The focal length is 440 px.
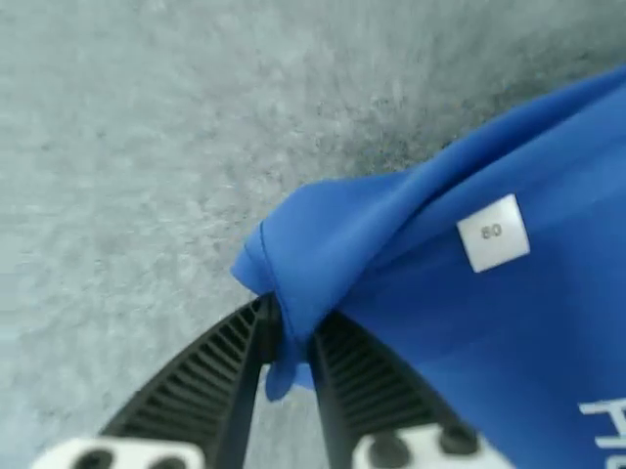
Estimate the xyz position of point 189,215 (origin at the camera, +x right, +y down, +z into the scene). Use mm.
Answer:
(-60, -8, 232)

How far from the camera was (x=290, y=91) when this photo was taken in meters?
0.226

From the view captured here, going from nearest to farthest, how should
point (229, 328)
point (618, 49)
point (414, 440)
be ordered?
point (414, 440) → point (229, 328) → point (618, 49)

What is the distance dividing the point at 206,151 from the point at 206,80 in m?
0.038

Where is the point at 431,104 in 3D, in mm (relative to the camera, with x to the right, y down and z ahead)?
(60, -60, 210)

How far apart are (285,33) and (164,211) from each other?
0.111 meters

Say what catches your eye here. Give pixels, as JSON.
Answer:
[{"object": "size tag", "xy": [492, 233]}]

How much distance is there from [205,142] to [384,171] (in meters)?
0.094

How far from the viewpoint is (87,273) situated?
0.241 meters

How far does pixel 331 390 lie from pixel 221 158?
160 mm

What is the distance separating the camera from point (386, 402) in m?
0.090

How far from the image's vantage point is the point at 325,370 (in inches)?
4.08

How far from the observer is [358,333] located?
11.6cm

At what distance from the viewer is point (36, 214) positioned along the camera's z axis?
0.250m

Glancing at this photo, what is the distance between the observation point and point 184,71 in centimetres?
24.0

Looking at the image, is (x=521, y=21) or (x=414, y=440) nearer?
(x=414, y=440)

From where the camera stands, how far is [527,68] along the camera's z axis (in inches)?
7.89
